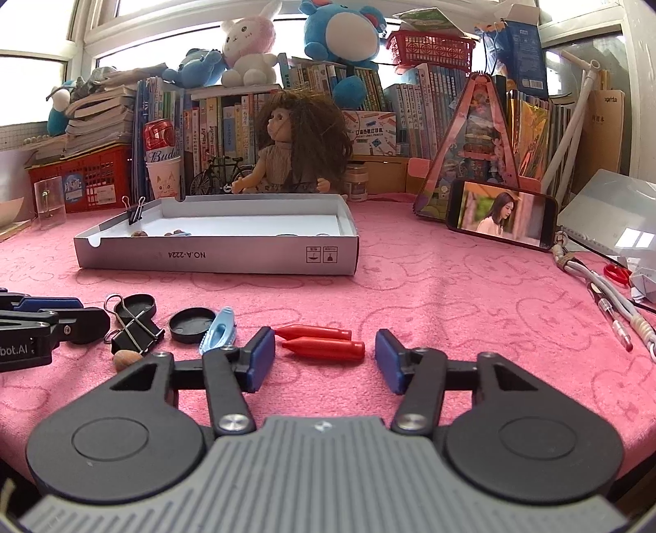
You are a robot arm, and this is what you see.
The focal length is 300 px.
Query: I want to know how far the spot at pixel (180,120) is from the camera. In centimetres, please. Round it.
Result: 58 centimetres
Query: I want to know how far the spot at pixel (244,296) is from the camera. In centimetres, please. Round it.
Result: 23 centimetres
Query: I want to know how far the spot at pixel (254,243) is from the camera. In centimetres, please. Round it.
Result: 25 centimetres
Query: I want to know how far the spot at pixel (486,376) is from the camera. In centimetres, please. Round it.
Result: 7 centimetres
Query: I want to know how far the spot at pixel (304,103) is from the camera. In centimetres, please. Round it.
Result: 48 centimetres
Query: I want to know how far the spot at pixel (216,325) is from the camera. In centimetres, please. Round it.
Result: 17 centimetres
